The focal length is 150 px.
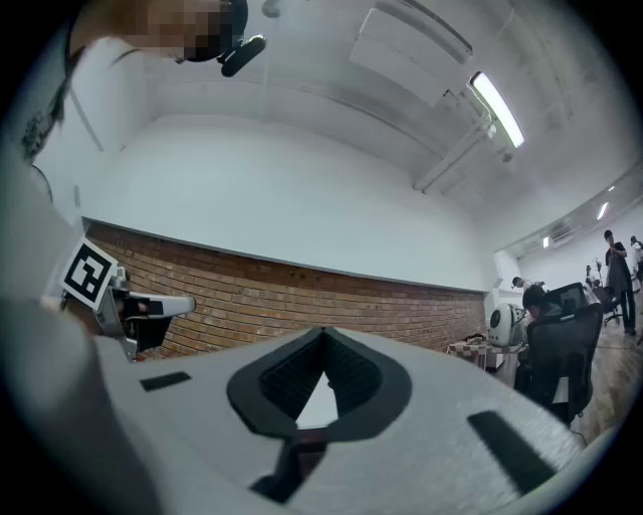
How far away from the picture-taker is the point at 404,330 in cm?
119.6

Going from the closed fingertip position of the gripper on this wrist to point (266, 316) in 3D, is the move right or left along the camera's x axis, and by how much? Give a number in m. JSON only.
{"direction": "left", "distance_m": 0.367}

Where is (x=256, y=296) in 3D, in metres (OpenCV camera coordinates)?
(-0.449, 0.283, 0.966)

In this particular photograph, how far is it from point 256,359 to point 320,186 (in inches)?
55.01

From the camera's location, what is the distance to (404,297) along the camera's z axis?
1.32m

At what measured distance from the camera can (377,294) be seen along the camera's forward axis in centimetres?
124.4

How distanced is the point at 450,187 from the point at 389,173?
50.79 inches

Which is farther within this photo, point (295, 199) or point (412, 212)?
point (412, 212)

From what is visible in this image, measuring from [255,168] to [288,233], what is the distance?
2.333ft

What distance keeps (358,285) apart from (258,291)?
77.1 centimetres

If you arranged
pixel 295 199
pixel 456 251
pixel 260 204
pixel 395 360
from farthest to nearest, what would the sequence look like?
1. pixel 456 251
2. pixel 295 199
3. pixel 260 204
4. pixel 395 360

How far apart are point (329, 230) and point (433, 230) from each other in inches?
55.37

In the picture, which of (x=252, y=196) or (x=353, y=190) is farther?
(x=353, y=190)

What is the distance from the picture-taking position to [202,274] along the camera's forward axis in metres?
0.89

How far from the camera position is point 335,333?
0.10 m

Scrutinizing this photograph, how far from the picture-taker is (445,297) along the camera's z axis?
4.936 feet

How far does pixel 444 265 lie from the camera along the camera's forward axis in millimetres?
1476

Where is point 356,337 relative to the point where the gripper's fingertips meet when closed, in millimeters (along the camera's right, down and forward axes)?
(29, 1, -16)

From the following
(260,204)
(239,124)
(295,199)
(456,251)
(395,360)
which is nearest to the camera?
(395,360)

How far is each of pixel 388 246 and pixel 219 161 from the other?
1.71 metres

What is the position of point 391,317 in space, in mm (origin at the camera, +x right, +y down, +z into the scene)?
(600, 549, 1206)

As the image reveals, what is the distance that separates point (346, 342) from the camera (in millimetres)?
83

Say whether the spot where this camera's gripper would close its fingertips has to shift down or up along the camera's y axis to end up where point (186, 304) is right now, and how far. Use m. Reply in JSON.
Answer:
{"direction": "down", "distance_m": 0.020}

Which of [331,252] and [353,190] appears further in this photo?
[353,190]

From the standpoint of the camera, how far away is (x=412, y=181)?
74.17 inches

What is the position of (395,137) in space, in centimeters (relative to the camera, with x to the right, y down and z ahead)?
(92.4, -149.4, 153.9)

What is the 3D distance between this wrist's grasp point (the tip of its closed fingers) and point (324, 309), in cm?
102.6
